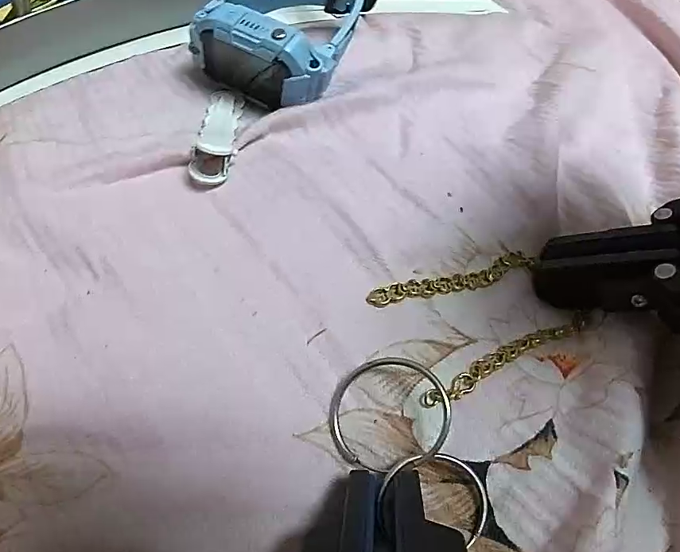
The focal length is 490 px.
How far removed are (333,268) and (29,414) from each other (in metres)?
0.09

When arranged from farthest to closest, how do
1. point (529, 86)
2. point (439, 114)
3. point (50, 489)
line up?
point (529, 86)
point (439, 114)
point (50, 489)

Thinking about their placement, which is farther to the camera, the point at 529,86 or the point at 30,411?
the point at 529,86

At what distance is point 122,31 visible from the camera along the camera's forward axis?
0.19 m

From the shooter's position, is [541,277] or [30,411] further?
[541,277]

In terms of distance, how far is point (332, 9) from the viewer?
198mm

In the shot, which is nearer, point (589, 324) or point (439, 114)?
point (589, 324)

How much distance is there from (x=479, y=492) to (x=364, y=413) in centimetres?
3.5

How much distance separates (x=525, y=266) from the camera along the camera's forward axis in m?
0.15

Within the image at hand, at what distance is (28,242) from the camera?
126mm

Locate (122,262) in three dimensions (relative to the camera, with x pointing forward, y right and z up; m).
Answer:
(0.129, -0.061, 0.006)

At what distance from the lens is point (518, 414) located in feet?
0.40

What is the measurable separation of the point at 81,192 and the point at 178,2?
4.39 inches

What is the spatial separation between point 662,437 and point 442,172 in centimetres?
11.9

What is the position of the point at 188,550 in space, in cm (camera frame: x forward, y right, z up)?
(8.9, -3.4, -5.7)

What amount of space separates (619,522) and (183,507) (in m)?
0.12

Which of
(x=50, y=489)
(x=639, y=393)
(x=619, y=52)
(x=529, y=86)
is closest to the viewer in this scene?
(x=50, y=489)

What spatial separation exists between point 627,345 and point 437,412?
0.07 metres

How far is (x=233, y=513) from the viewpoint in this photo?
0.10m

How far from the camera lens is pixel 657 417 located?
0.423ft

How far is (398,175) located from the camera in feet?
0.55

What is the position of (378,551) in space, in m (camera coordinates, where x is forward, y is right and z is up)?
(0.094, 0.008, -0.059)

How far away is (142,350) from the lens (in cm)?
11.6
